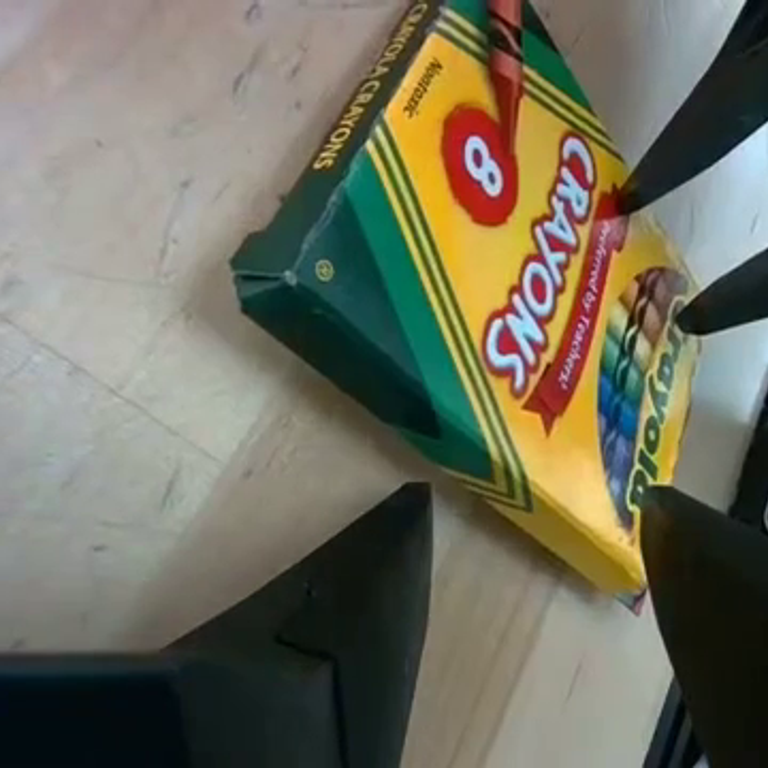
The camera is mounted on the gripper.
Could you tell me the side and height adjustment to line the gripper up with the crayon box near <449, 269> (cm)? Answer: The end effector points straight at the crayon box near <449, 269> after shifting 1.4 centimetres left and 3.8 centimetres up.
